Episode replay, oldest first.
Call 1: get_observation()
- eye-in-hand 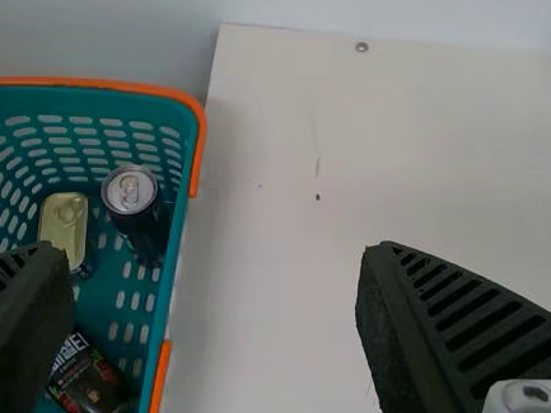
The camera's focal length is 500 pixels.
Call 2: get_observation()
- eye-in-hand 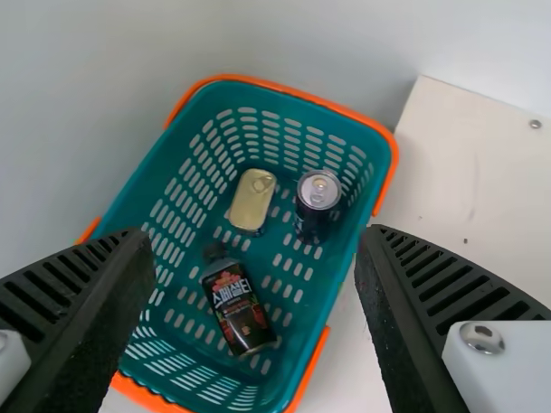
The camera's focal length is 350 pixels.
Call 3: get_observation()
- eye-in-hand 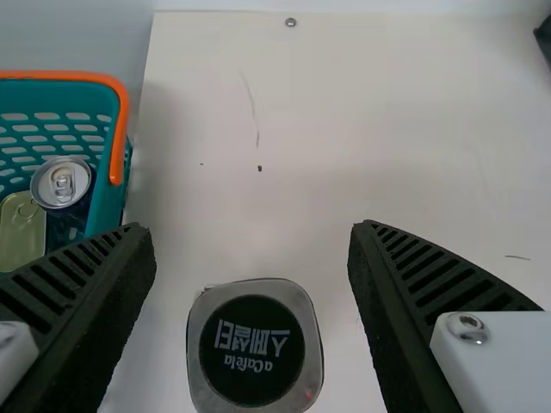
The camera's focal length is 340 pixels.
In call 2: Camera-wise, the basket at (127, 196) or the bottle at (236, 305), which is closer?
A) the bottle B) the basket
B
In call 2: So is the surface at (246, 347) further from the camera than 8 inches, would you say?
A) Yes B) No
A
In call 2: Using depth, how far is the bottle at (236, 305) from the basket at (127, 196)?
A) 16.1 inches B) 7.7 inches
B
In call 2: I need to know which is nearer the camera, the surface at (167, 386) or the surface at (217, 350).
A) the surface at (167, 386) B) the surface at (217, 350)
A
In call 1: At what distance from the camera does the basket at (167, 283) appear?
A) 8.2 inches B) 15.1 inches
B
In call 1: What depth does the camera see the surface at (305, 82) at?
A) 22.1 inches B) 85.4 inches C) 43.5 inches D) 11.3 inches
A
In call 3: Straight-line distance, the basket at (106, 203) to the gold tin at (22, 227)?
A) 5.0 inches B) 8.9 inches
B
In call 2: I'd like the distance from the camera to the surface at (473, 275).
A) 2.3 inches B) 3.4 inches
B
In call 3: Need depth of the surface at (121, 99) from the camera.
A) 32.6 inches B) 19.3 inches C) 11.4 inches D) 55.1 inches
C
